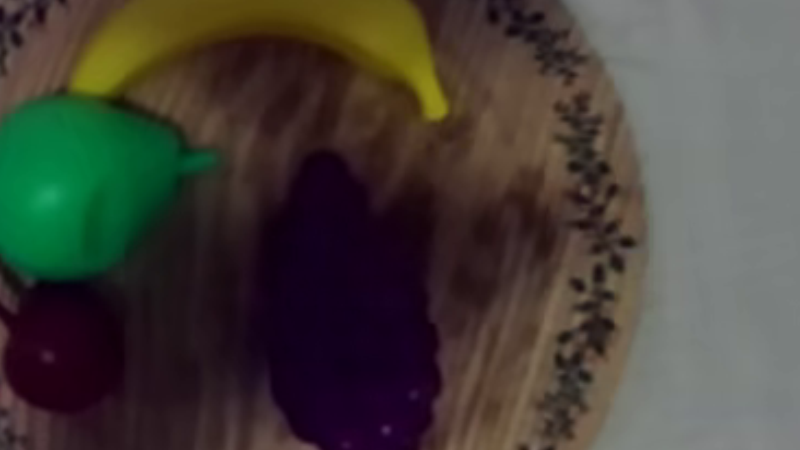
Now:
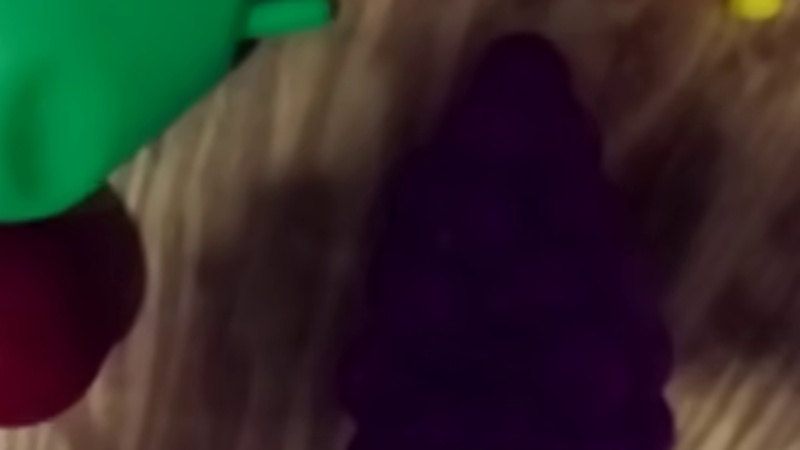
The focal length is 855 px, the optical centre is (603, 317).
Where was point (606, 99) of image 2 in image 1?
[369, 180]
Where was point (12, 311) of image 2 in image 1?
[76, 331]
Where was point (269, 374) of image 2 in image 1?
[212, 370]
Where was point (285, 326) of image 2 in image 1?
[217, 339]
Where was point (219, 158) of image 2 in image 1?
[168, 248]
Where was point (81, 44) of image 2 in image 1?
[117, 176]
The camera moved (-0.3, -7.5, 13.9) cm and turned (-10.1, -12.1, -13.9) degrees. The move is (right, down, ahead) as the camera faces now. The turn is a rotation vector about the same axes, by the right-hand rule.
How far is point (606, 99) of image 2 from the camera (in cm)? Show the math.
In image 1: (369, 180)
Lens distortion: too large to triangulate
Depth by eye ≈ 17.3 cm
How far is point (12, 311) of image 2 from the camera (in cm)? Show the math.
In image 1: (76, 331)
Lens distortion: too large to triangulate
Depth by eye ≈ 13.0 cm
